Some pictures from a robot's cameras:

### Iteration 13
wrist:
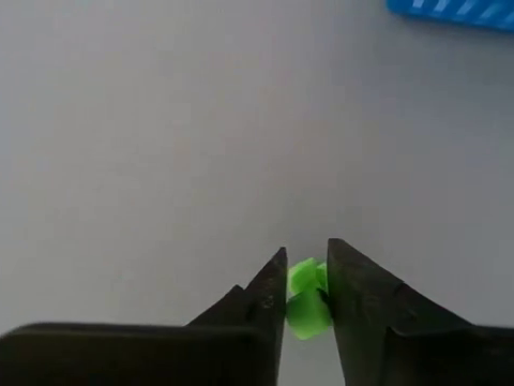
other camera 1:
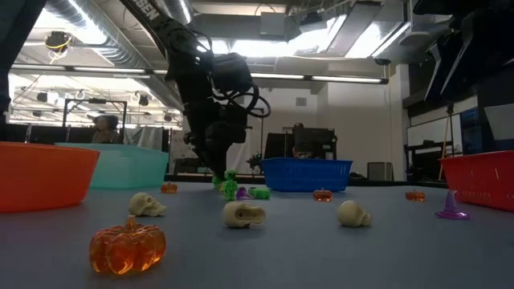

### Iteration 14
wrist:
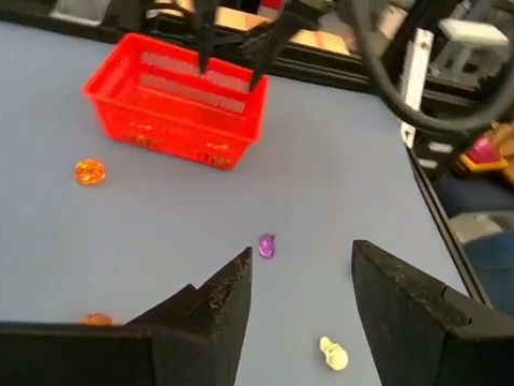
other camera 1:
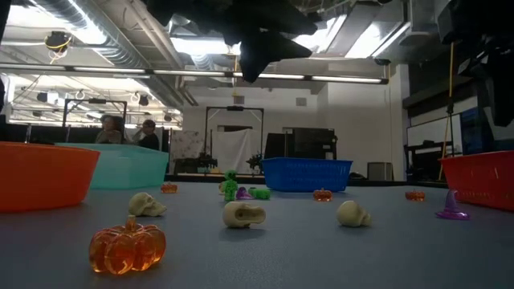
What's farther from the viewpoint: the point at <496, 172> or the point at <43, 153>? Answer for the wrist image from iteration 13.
The point at <43, 153>.

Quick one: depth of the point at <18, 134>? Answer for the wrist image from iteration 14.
30.2 centimetres.

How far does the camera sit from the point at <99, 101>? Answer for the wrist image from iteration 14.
29.2 centimetres.

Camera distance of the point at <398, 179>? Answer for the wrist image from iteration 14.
40.0 centimetres.

